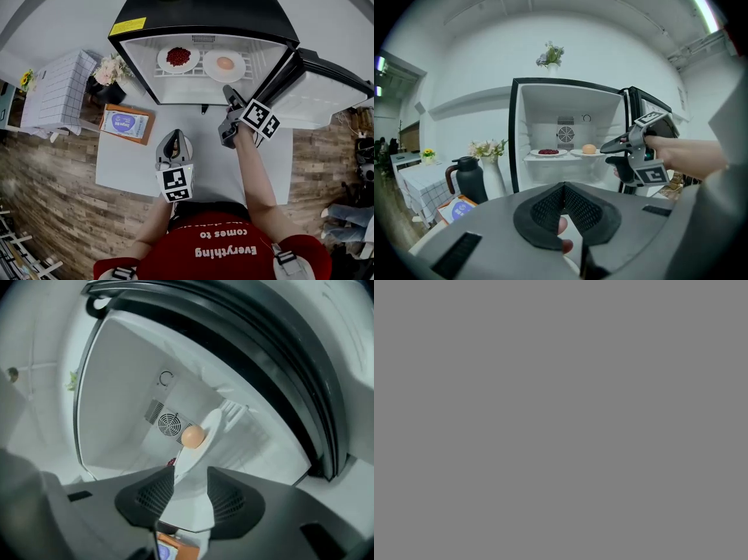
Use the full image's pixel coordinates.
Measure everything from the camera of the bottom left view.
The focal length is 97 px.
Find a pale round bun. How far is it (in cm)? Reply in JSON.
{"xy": [192, 435], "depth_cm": 17.2}
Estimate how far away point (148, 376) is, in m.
0.263
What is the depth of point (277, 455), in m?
0.175
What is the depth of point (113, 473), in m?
0.235
